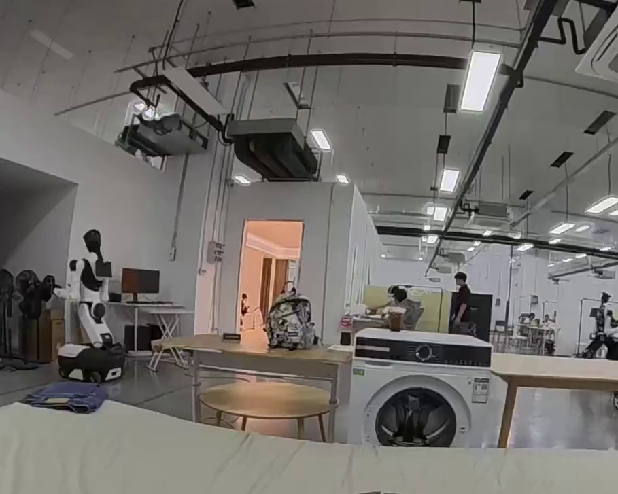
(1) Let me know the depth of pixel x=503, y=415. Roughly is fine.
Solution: 142 centimeters
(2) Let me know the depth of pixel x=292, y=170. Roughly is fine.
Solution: 668 centimeters
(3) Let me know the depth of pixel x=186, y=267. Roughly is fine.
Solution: 647 centimeters
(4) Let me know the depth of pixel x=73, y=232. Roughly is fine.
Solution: 482 centimeters
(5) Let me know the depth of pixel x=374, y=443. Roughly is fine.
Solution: 147 centimeters
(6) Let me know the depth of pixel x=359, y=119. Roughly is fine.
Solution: 843 centimeters
